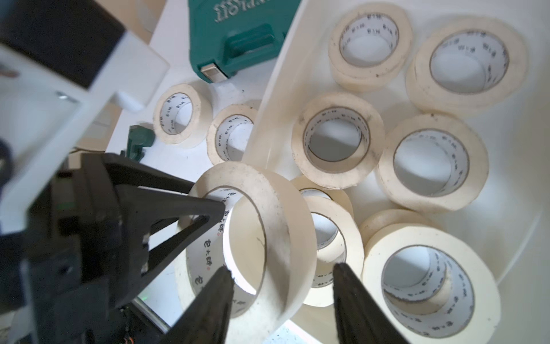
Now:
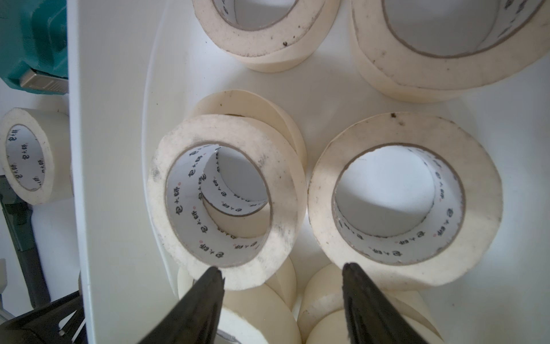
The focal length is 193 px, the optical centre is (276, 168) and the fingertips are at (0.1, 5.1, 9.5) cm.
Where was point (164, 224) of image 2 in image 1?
[299, 147]
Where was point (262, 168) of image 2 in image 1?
[368, 121]
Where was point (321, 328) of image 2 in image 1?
[378, 235]
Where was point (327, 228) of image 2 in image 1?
[388, 171]
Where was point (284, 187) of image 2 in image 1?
[379, 130]
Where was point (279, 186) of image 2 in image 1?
[376, 129]
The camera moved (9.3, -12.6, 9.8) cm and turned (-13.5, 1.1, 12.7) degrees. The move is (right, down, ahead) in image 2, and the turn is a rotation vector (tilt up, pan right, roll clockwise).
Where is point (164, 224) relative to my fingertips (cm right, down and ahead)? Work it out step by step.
Match in image 1: (299, 147)
Lens distortion: small
Without the rotation = (299, 147) rotated by (13.5, -1.1, -12.7) degrees = (286, 95)
Parallax in y = 95 - 224 = -129 px
Pixels from centre = 95 - 168 = -73 px
Depth = (focal length · move down - pixels from centre · move ahead) / parallax = (193 · (-12.6) - (-73) · 9.8) / (-129) = (-2431.8 - (-715.4)) / (-129) = -1716.4 / (-129) = 13.3 cm
Right of the camera ≈ -7.8 cm
Down from the camera ≈ 3.6 cm
Offset = (right, down, depth) - fingertips = (-7.8, 3.6, 13.3) - (0.1, 5.1, 9.5) = (-7.9, -1.5, 3.8) cm
Is that point where the fingertips would close? no
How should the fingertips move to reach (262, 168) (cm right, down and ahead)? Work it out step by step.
Match in image 1: (368, 121)
Lens distortion: small
Without the rotation = (368, 121) rotated by (13.5, -1.1, -12.7) degrees = (354, 48)
Parallax in y = 48 - 168 = -120 px
Pixels from centre = 48 - 168 = -120 px
Depth = (focal length · move down - pixels from centre · move ahead) / parallax = (193 · (-12.6) - (-120) · 9.8) / (-120) = (-2431.8 - (-1176)) / (-120) = -1255.8 / (-120) = 10.5 cm
Right of the camera = (x - centre x) · depth / focal length = (262 - 276) · 10.5 / 193 = -0.8 cm
Down from the camera = (y - centre y) · depth / focal length = (168 - 168) · 10.5 / 193 = 0.0 cm
Offset = (right, down, depth) - fingertips = (-0.8, 0.0, 10.5) - (0.1, 5.1, 9.5) = (-0.9, -5.1, 1.0) cm
Is that point where the fingertips would close? no
